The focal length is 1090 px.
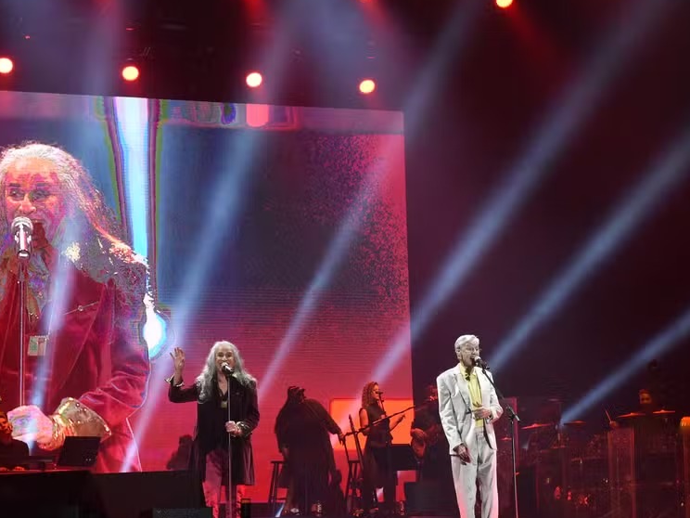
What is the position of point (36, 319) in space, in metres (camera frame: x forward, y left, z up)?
(11.28, 3.20, -0.63)

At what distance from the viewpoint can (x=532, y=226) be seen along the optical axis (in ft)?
41.7

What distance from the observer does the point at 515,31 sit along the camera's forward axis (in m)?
11.9

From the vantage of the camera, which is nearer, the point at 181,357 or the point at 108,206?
the point at 181,357

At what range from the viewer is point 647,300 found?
39.9 ft

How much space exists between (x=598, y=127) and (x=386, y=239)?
106 inches

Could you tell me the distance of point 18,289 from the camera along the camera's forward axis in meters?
11.3

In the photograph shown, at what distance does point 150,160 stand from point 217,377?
130 inches

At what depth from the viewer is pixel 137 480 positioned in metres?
4.70

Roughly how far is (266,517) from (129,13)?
5.27 metres

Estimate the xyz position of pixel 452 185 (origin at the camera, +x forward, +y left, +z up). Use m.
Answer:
(12.77, -1.25, 0.86)

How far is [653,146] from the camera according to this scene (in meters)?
11.9

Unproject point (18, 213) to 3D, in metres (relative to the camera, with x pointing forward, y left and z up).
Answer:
(11.39, 3.42, 0.47)

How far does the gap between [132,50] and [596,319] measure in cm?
594

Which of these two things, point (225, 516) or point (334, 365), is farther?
point (334, 365)

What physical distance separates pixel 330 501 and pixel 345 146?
392 cm

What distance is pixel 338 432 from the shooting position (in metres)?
11.4

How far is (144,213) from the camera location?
11705 millimetres

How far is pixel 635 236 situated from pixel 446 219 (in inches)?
83.9

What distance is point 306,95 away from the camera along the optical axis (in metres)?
12.4

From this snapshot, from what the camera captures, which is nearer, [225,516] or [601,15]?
[225,516]
